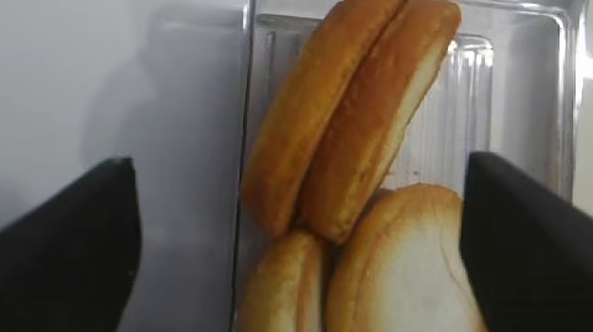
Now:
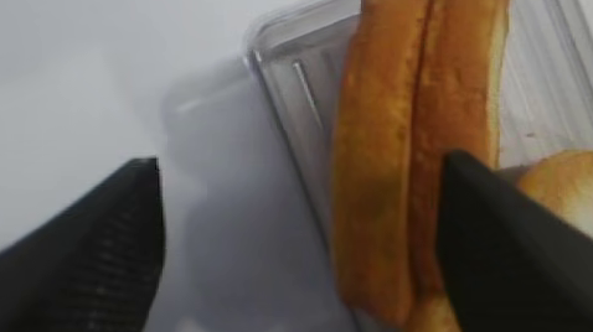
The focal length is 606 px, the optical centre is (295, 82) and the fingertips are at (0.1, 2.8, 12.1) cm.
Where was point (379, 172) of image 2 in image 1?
[319, 94]
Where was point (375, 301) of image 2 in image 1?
[267, 194]
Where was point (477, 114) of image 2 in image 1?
[397, 89]
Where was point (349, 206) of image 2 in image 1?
[285, 109]
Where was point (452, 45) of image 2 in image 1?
[400, 40]
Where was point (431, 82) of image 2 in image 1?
[377, 55]
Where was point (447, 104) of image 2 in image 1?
[381, 74]
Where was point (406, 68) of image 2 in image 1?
[367, 34]
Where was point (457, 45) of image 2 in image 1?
[403, 42]
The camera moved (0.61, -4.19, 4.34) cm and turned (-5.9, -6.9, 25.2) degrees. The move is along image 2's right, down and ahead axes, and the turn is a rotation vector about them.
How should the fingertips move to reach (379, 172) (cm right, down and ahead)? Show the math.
In image 1: (319, 94)
Lens distortion: small
Corrected for the turn = (319, 94) rotated by (5.9, 6.9, -25.2) degrees = (380, 6)
Parallax in y = 6 − 172 = -166 px
Pixels from centre = 6 − 82 = -76 px
Depth = (focal length × move down − pixels from centre × move ahead) ÷ parallax = (606 × (-4.19) − (-76) × 4.34) ÷ (-166) = (-2539.14 − (-329.84)) ÷ (-166) = -2209.3 ÷ (-166) = 13.3 cm
Right of the camera = (x − centre x) × depth ÷ focal length = (379 − 295) × 13.3 ÷ 606 = 1.8 cm
Down from the camera = (y − centre y) × depth ÷ focal length = (172 − 82) × 13.3 ÷ 606 = 2.0 cm
Offset = (right, down, depth) − fingertips = (1.8, 2.0, 13.3) − (0.1, 2.8, 12.1) = (1.7, -0.8, 1.2) cm
Between the fingers? maybe
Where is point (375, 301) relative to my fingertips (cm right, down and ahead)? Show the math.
In image 1: (267, 194)
Lens distortion: small
Corrected for the turn = (267, 194) rotated by (5.9, 6.9, -25.2) degrees = (374, 118)
Parallax in y = 118 − 301 = -183 px
Pixels from centre = 118 − 82 = 36 px
Depth = (focal length × move down − pixels from centre × move ahead) ÷ parallax = (606 × (-4.19) − 36 × 4.34) ÷ (-183) = (-2539.14 − 156.24) ÷ (-183) = -2695.38 ÷ (-183) = 14.7 cm
Right of the camera = (x − centre x) × depth ÷ focal length = (375 − 295) × 14.7 ÷ 606 = 1.9 cm
Down from the camera = (y − centre y) × depth ÷ focal length = (301 − 82) × 14.7 ÷ 606 = 5.3 cm
Offset = (right, down, depth) − fingertips = (1.9, 5.3, 14.7) − (0.1, 2.8, 12.1) = (1.8, 2.5, 2.6) cm
Between the fingers? no
